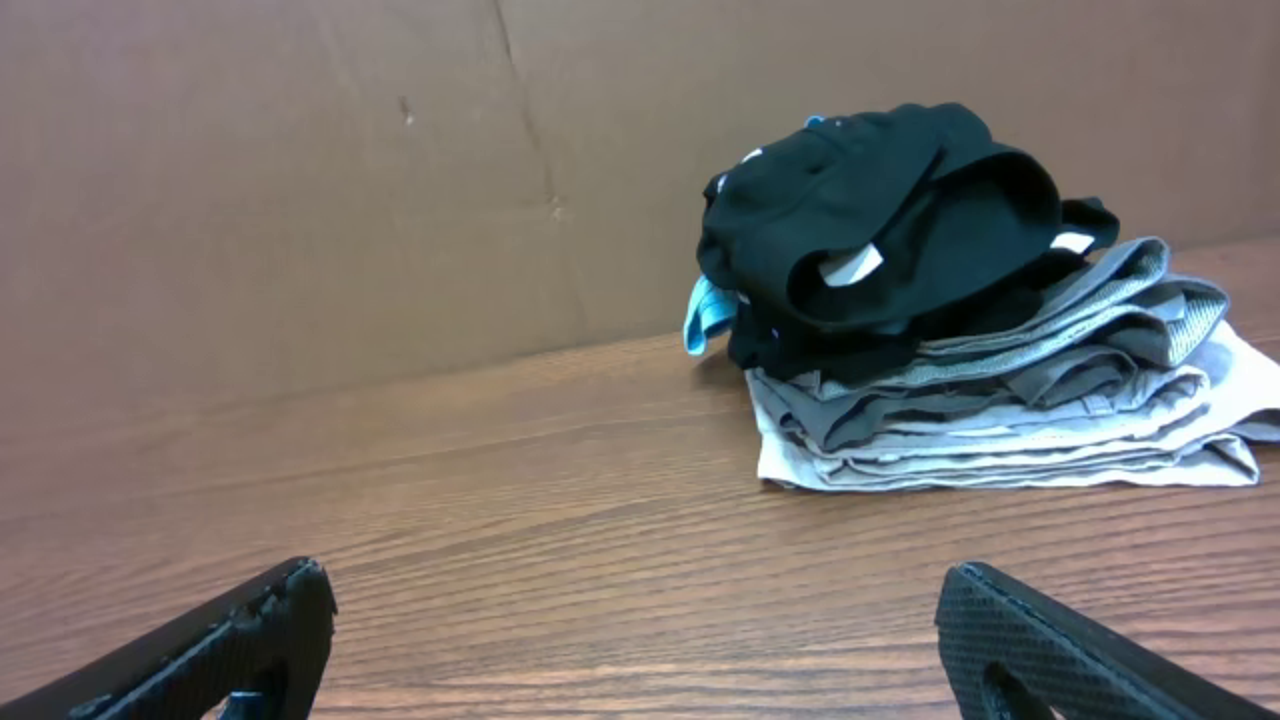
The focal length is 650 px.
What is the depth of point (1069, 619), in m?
0.072
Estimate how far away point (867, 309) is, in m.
0.346
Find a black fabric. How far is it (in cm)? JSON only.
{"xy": [901, 179], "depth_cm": 35.5}
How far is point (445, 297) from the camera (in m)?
0.636
